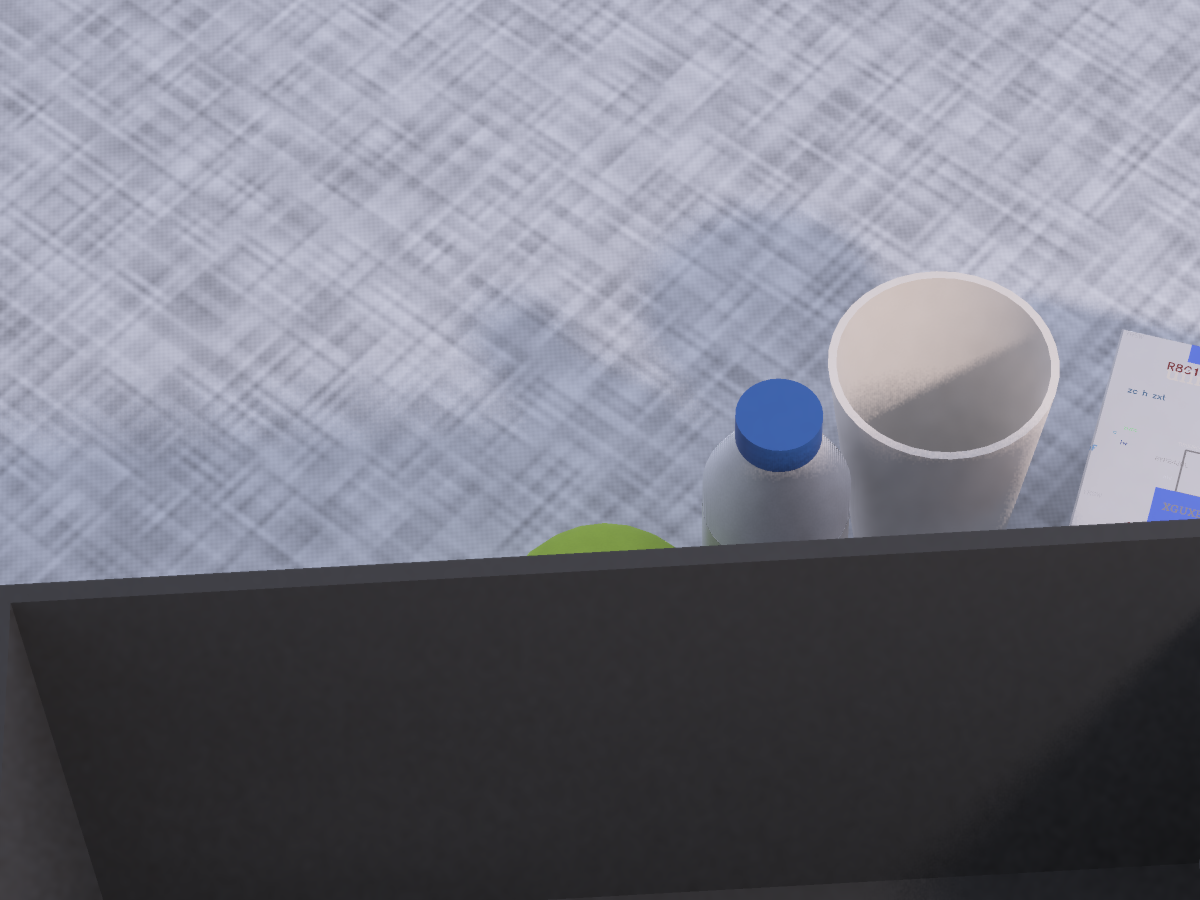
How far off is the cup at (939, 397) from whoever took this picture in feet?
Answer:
around 4.3 ft
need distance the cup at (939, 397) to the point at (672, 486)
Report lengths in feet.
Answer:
around 0.4 ft
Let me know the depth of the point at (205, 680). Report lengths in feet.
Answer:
around 3.6 ft
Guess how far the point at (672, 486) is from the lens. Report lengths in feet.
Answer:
around 4.4 ft
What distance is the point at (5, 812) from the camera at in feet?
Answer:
around 3.3 ft
